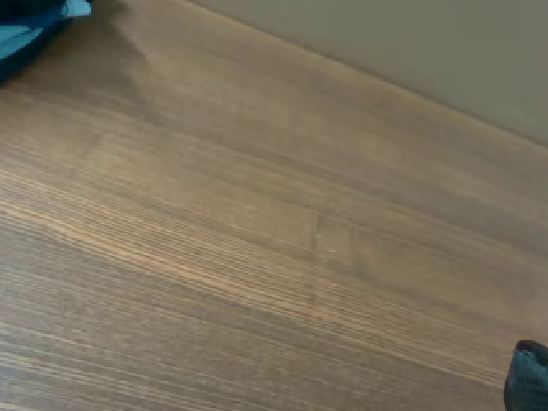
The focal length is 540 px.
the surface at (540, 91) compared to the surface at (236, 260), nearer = The surface at (236, 260)
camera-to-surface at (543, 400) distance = 3.4 inches
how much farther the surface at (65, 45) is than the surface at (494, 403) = 3.7 inches
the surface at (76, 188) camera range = 12.7 inches
